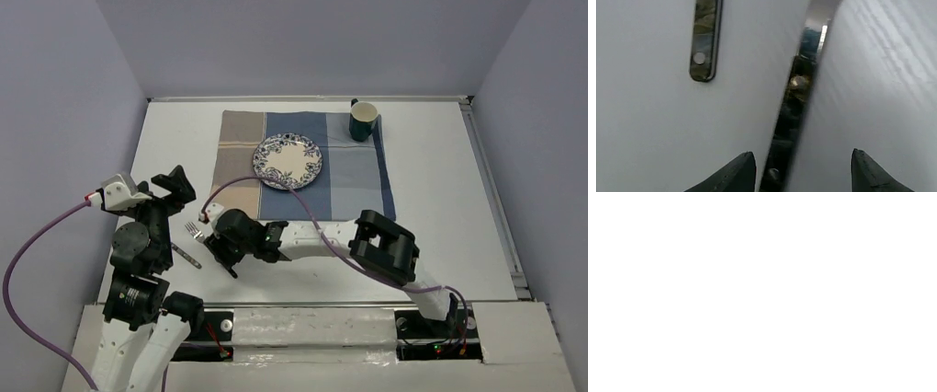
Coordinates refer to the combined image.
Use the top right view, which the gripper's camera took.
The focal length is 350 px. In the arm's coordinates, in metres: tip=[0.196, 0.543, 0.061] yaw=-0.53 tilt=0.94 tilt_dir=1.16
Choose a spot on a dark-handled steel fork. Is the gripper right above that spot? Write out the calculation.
Dark-handled steel fork: pixel (818, 33)
Going straight down, the gripper lands at: (810, 156)
Error right in the image ≈ 0.005 m
Error up in the image ≈ 0.059 m
Image right, in the arm's axes = (cos(yaw), sin(yaw)) = (cos(-0.53), sin(-0.53)) = (0.863, -0.506)
Image up, in the arm's axes = (-sin(yaw), cos(yaw)) = (0.506, 0.863)
Move = error right * image right + error up * image up = 0.005 * (0.863, -0.506) + 0.059 * (0.506, 0.863) = (0.034, 0.048) m
New position = tip + move = (0.196, 0.543) + (0.034, 0.048) = (0.230, 0.591) m
Length of the move = sqrt(0.034^2 + 0.048^2) = 0.059 m
Lined up (within 0.02 m)? 0.059 >= 0.02, so no
